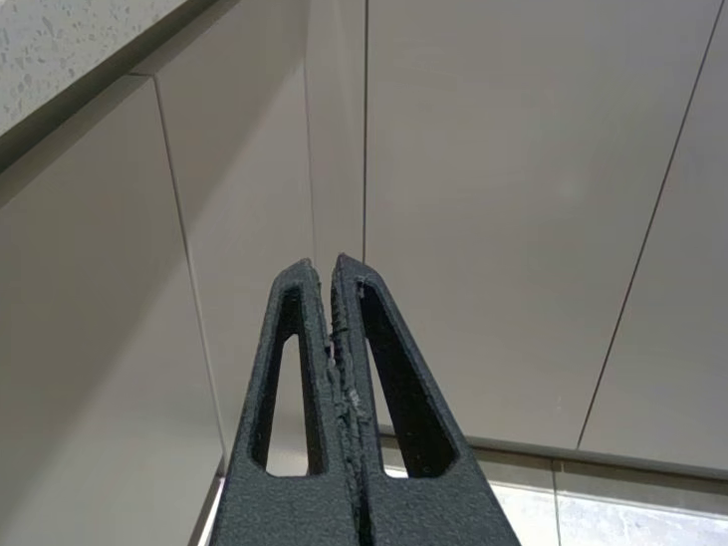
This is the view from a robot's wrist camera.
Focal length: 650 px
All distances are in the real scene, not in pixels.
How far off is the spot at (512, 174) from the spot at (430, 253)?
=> 139 mm
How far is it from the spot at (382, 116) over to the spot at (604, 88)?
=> 221 mm
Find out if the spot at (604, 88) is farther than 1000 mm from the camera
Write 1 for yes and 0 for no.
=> 0
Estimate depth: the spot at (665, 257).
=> 802 mm
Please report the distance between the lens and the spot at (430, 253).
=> 833 mm
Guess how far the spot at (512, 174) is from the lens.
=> 760 mm
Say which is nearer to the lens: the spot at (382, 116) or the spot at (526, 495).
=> the spot at (382, 116)
